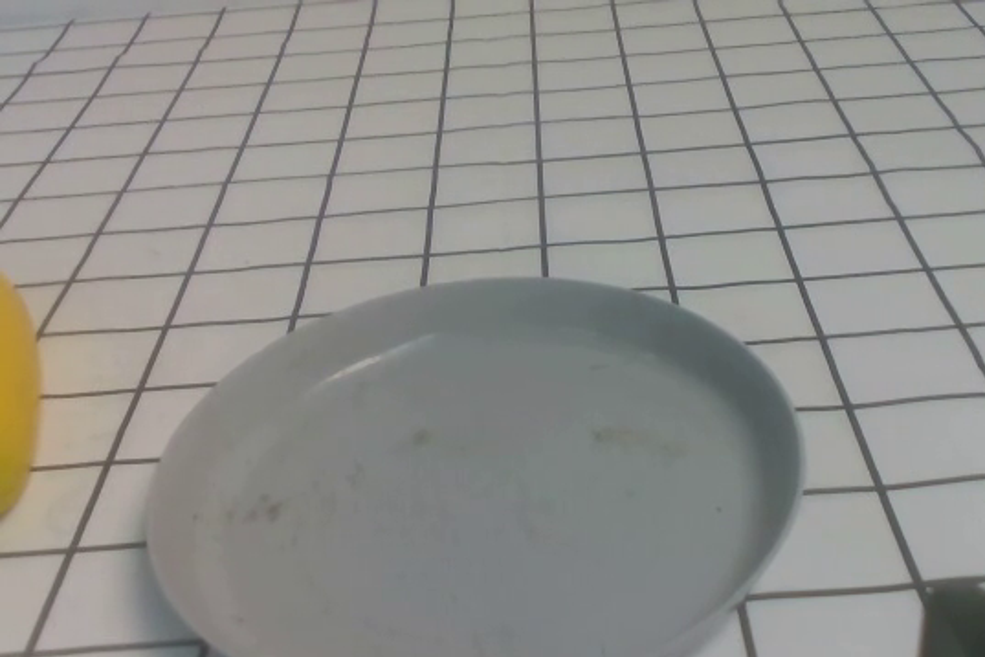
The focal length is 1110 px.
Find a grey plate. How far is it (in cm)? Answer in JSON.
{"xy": [461, 498], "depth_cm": 33.5}
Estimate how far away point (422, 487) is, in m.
0.340
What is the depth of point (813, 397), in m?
0.367
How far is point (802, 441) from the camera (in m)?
0.325
